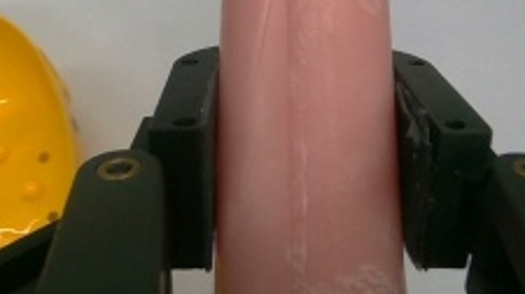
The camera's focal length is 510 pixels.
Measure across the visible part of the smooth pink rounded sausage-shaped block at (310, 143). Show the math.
Real span ≈ 3.1 cm
Edges: (220, 143), (395, 143)
Apparent span = 395 - 220 = 175 px
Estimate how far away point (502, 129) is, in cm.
23.4
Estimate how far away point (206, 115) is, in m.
0.085
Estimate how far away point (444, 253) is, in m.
0.084
